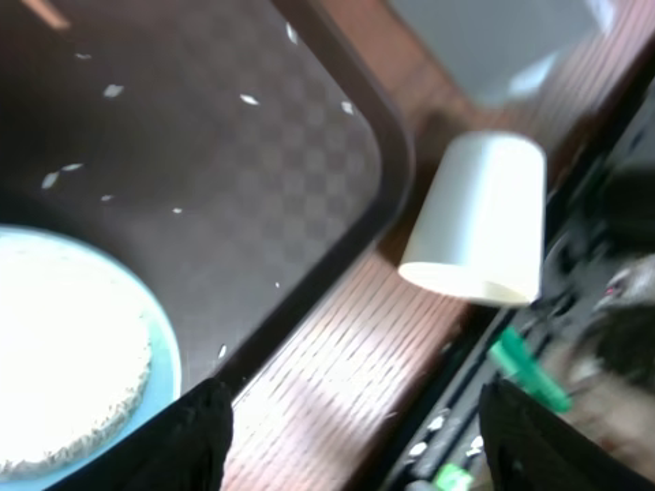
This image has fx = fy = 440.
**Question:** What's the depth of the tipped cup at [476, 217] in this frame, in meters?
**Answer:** It's roughly 0.218 meters from the lens.

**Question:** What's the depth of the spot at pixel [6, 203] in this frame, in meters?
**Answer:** It's roughly 0.191 meters from the lens.

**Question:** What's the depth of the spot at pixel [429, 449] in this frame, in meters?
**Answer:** It's roughly 0.265 meters from the lens.

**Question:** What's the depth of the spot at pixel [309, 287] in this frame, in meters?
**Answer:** It's roughly 0.246 meters from the lens.

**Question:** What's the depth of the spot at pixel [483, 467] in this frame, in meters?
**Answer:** It's roughly 0.280 meters from the lens.

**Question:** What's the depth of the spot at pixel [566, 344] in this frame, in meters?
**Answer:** It's roughly 0.310 meters from the lens.

